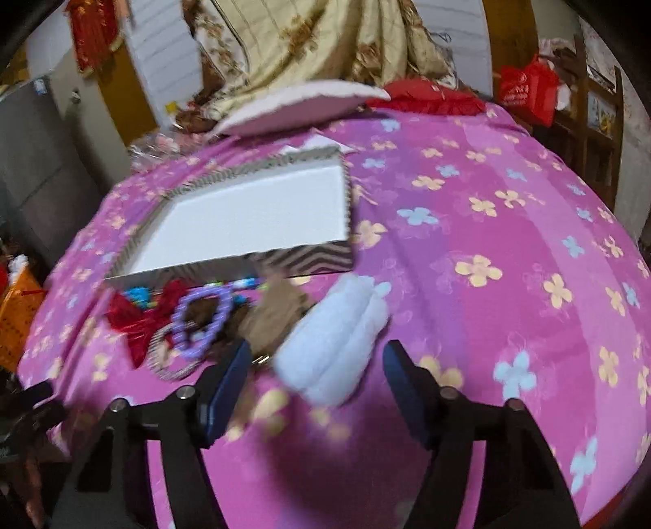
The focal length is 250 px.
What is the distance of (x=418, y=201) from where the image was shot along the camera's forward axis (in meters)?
0.269

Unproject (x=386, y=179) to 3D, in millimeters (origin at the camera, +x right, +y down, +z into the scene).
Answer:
(101, -136, 316)

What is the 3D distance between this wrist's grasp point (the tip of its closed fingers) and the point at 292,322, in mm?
38

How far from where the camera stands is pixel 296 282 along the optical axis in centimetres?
22.7

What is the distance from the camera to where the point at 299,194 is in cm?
32.7

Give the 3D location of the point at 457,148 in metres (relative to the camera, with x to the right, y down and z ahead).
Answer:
(0.263, -0.237, 0.353)

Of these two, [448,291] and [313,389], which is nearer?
[313,389]

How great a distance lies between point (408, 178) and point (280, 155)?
199mm

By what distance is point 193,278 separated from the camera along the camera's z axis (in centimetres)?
23.9

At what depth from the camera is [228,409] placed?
0.079 m

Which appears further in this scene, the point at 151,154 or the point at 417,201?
the point at 151,154

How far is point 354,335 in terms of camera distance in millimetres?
134

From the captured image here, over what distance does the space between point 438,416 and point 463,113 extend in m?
0.721

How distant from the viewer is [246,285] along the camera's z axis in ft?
0.738

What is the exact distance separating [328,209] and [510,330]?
0.229 metres

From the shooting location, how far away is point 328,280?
22.0cm

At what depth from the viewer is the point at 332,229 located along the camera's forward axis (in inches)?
10.23

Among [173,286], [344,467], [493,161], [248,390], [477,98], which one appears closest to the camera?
[344,467]

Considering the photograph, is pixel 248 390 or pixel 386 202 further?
pixel 386 202

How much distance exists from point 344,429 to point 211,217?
33.4 centimetres

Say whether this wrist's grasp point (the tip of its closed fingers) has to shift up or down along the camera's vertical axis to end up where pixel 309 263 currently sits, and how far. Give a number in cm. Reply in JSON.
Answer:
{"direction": "up", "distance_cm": 5.0}

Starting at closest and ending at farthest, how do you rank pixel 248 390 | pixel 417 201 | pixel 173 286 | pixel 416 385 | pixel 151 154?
pixel 416 385 < pixel 248 390 < pixel 173 286 < pixel 417 201 < pixel 151 154

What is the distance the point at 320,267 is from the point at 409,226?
10.8 centimetres

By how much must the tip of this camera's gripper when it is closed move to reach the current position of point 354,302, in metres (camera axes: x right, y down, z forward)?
(0.022, -0.023, 0.010)

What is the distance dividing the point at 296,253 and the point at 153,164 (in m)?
0.979

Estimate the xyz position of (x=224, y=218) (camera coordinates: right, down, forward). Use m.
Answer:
(-0.127, -0.085, 0.334)

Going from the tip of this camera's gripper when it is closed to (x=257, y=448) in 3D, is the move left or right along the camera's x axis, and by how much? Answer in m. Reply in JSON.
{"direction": "left", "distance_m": 0.037}
